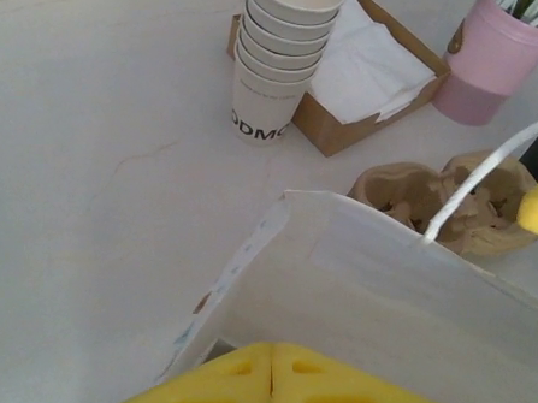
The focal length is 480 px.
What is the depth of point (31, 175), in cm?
46.8
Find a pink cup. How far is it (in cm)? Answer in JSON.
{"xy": [498, 51], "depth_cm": 55.1}
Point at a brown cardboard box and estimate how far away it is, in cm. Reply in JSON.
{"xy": [321, 129], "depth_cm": 54.0}
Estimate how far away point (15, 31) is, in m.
0.572
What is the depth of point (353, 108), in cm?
55.0
